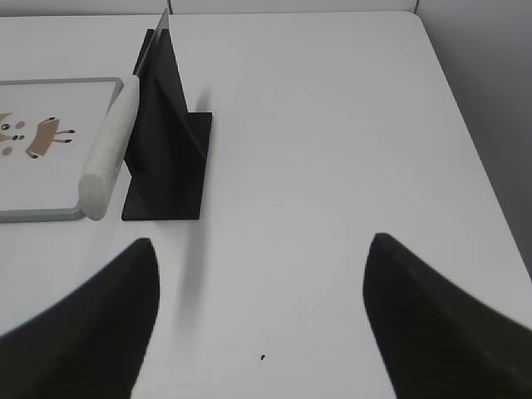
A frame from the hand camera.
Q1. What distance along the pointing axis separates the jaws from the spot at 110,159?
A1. Roughly 15.4 cm.

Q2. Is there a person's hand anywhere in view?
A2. No

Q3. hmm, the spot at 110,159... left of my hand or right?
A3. The answer is left.

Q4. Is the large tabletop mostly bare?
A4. Yes, mostly bare

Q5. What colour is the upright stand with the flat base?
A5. Black

